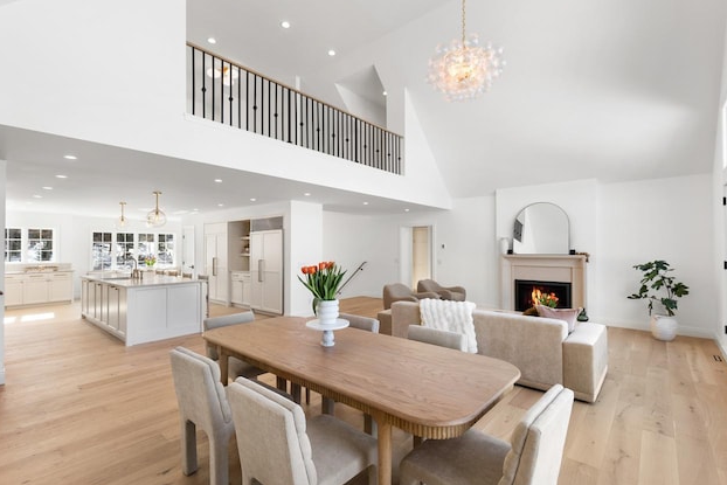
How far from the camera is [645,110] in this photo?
15.9 ft

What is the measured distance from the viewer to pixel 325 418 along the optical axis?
185 centimetres

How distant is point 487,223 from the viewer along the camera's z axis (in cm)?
759

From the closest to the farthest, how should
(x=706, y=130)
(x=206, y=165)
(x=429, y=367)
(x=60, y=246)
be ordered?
(x=429, y=367), (x=206, y=165), (x=706, y=130), (x=60, y=246)

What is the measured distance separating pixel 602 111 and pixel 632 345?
135 inches

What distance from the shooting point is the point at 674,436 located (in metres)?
2.57

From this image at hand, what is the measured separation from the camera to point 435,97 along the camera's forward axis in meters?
6.12

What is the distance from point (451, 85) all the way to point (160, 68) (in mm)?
2813

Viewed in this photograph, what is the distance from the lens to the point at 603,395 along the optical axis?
3.30m

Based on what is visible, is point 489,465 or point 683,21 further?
point 683,21

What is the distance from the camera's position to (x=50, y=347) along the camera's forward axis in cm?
479

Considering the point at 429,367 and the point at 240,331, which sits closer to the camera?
the point at 429,367

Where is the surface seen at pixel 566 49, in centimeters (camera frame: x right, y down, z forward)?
(276, -263, 467)

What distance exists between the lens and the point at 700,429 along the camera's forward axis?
2671mm

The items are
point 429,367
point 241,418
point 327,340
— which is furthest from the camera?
point 327,340

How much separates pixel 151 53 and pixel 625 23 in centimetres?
533

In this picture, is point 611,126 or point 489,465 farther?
point 611,126

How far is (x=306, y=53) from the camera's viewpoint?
21.0 ft

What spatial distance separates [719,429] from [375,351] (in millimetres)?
2845

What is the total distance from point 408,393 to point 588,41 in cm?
520

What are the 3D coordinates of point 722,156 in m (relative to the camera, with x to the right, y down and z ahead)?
(4.55, -1.10, 4.35)

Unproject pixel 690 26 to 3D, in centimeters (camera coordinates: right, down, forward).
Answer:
(374, -248, 393)

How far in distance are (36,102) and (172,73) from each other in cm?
110
